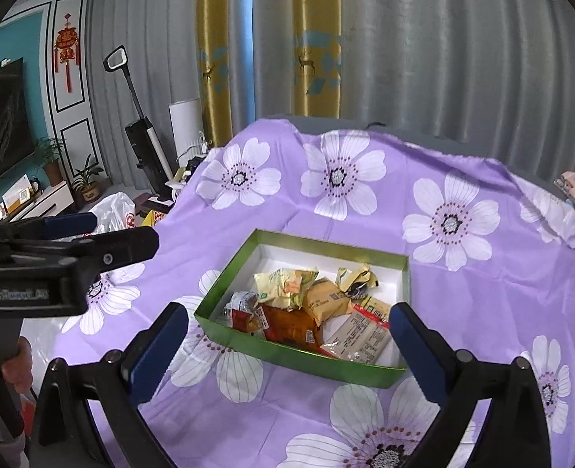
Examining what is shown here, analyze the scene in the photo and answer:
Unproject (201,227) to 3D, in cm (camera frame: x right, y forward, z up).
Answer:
(-20.1, 54.0, 1.6)

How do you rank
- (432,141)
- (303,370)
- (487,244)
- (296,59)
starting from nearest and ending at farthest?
1. (303,370)
2. (487,244)
3. (432,141)
4. (296,59)

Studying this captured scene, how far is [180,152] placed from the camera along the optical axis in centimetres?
109.3

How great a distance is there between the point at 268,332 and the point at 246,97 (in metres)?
1.024

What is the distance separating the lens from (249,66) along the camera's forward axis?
34.49 inches

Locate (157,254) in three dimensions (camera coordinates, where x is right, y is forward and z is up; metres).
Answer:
(-0.279, 0.465, -0.044)

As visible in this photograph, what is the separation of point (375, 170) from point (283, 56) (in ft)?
2.418

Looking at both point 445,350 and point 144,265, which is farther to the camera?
point 144,265

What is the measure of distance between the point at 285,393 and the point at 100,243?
0.899 ft

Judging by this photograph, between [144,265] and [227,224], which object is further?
[227,224]

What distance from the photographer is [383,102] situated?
0.785 m

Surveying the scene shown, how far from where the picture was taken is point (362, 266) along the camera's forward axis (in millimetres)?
391

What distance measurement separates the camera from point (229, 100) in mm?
1049

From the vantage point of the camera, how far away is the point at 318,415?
0.230 meters

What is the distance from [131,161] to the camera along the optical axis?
1.585 meters

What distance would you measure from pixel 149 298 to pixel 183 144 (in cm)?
92.8

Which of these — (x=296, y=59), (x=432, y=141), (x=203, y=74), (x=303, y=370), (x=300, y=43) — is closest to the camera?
(x=303, y=370)

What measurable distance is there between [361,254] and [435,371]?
319 mm

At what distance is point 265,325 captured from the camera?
27.8 centimetres

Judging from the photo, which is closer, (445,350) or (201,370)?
(445,350)

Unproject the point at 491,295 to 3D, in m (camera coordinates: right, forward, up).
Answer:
(0.391, 0.327, -0.117)

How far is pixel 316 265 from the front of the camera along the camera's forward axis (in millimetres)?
425

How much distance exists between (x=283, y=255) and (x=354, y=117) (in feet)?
2.430
